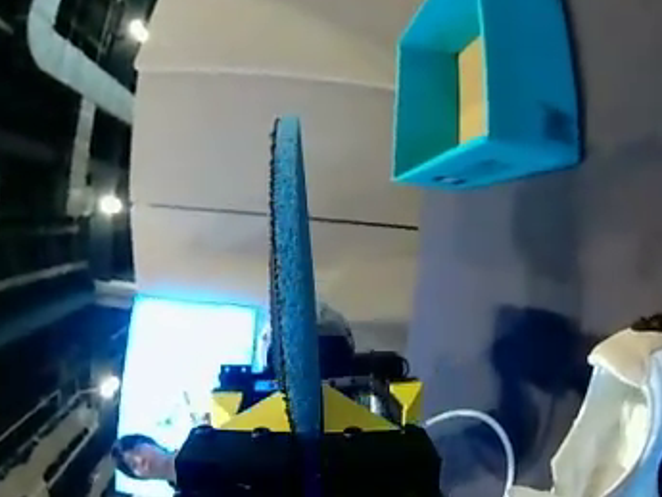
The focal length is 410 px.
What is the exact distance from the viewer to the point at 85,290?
5366mm

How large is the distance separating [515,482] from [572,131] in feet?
1.555

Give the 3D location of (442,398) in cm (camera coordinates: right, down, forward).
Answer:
(22.9, 30.5, 76.5)

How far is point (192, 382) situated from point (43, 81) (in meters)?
4.656

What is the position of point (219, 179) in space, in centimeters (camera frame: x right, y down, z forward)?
(-53.7, -33.4, 188.5)

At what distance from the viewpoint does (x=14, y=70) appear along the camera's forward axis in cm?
335.1

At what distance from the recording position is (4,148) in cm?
349.0

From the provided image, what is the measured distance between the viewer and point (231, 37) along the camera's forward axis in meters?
1.731

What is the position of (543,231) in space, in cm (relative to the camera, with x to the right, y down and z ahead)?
(28.9, -2.2, 49.3)

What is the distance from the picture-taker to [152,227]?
6.343 feet

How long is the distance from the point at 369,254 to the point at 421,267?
111.3cm

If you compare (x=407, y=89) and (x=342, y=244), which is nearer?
(x=407, y=89)

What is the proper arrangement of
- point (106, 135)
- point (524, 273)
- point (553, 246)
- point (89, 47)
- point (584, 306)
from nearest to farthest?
point (584, 306)
point (553, 246)
point (524, 273)
point (89, 47)
point (106, 135)

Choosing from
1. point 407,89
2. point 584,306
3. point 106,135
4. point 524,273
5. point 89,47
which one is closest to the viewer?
point 584,306

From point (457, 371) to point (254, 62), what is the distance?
5.272 feet

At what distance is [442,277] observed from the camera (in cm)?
83.4

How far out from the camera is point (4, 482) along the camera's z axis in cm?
320.4

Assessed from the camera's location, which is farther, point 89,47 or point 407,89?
point 89,47

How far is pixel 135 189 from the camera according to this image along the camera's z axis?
1858mm

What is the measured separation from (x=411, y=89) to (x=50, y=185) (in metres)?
5.496

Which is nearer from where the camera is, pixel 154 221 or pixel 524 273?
pixel 524 273

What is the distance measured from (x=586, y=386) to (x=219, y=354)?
1.749 meters

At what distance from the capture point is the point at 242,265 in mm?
2042
